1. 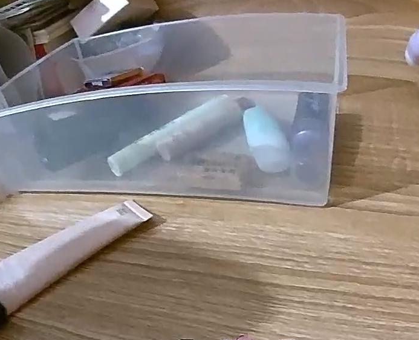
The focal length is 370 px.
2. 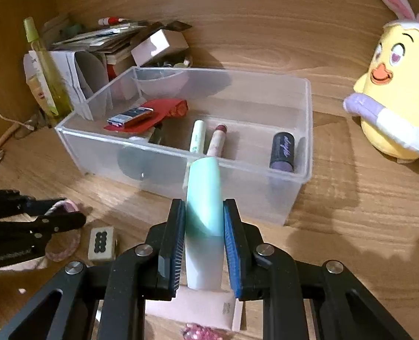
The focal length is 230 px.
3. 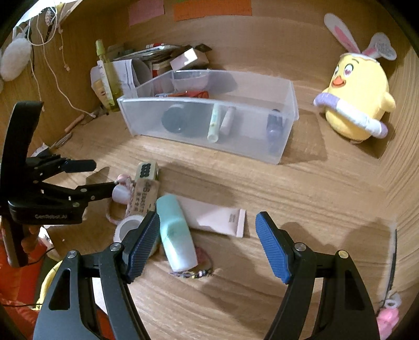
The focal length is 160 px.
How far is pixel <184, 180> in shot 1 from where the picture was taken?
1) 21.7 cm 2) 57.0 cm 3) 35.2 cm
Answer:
1)
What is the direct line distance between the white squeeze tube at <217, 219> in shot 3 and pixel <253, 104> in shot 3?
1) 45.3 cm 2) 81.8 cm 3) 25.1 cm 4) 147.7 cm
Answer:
3)
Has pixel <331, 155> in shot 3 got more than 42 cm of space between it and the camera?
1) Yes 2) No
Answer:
2)
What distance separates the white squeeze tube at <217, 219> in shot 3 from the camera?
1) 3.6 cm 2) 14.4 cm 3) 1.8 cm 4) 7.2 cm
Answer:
2)
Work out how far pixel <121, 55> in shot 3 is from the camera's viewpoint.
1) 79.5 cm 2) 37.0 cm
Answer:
2)
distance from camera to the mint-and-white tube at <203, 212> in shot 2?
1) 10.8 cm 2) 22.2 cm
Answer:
1)
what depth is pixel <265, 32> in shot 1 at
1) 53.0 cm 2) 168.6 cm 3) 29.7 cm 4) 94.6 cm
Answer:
3)
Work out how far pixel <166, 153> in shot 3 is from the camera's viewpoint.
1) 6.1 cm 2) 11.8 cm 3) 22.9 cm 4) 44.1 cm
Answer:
3)
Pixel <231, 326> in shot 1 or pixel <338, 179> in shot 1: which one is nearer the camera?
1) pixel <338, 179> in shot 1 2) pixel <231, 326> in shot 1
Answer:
2)
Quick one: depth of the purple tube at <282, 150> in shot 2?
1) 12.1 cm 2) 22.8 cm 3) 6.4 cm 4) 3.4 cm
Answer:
2)
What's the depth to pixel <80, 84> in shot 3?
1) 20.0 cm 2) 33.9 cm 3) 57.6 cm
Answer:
2)
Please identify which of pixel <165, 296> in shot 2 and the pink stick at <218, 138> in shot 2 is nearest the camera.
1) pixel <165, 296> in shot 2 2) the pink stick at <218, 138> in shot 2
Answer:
1)
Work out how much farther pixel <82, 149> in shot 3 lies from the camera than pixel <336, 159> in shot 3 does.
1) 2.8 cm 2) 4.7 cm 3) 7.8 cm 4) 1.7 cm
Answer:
3)
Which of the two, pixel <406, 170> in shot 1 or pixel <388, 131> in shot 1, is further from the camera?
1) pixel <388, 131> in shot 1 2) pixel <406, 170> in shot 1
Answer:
1)
